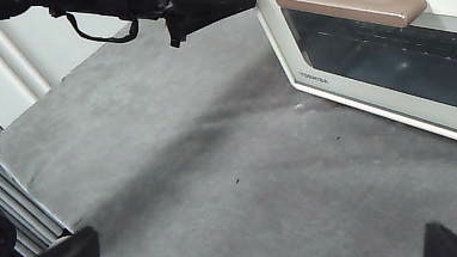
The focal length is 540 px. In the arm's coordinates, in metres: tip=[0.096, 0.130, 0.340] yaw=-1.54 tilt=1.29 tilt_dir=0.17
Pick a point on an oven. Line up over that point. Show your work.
Oven: pixel (440, 7)
Spot straight below the gripper: below the picture
Error right in the picture ≈ 0.081 m
Error up in the picture ≈ 0.273 m
Picture right, in the arm's axes = (cos(yaw), sin(yaw)) = (cos(-1.54), sin(-1.54)) = (0.031, -1.000)
Picture up, in the arm's axes = (-sin(yaw), cos(yaw)) = (1.000, 0.031)
Move = error right · picture right + error up · picture up = 0.081 · (0.031, -1.000) + 0.273 · (1.000, 0.031) = (0.276, -0.073) m
New position = tip + move = (0.096, 0.130) + (0.276, -0.073) = (0.372, 0.057) m
Distance to move = √(0.276² + (-0.073)²) = 0.285 m
Lined up to begin with (within 0.02 m)? 0.285 ≥ 0.02, so no
